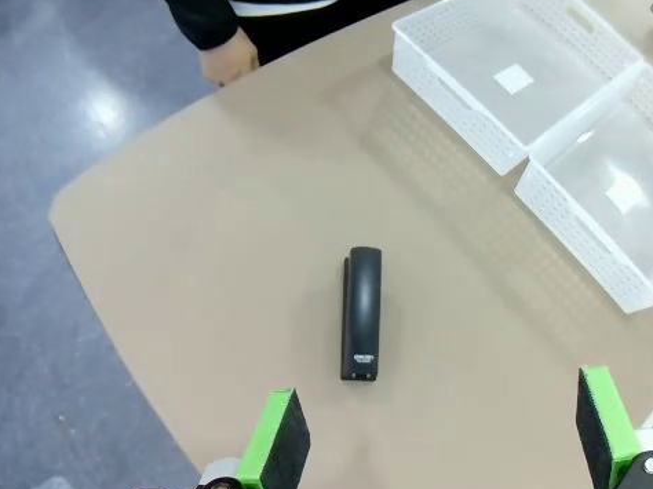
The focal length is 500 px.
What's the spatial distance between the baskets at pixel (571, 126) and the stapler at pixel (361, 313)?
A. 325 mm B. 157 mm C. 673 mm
A. 325 mm
